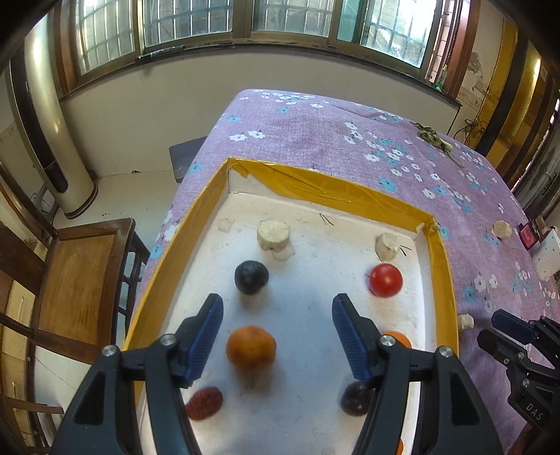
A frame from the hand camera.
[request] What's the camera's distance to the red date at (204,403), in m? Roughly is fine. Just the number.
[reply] 0.10
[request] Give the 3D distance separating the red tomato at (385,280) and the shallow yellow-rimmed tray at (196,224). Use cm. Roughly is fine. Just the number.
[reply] 16
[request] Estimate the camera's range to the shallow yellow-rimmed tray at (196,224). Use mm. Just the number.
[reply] 164
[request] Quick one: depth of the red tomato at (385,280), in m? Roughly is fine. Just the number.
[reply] 0.16
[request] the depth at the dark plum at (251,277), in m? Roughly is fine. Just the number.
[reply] 0.15
